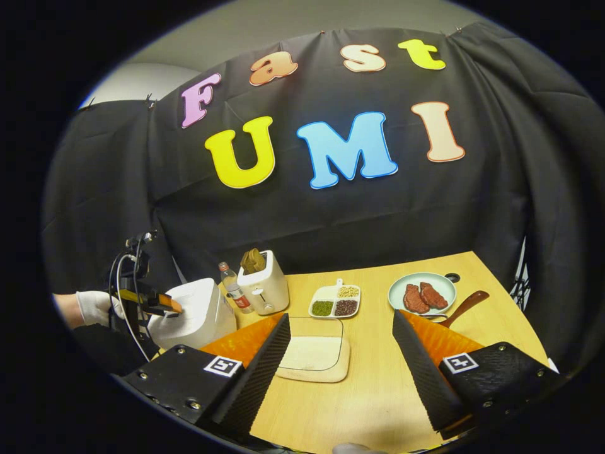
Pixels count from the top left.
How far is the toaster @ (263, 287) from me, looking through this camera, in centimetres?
~55.2 cm.
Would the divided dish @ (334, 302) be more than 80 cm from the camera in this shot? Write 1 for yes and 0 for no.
0
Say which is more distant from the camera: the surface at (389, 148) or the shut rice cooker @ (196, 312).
The surface at (389, 148).
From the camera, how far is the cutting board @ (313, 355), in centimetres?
~37.8 cm.
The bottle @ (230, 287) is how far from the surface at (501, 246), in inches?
~42.7 in.
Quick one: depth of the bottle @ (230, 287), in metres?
~0.597 m.
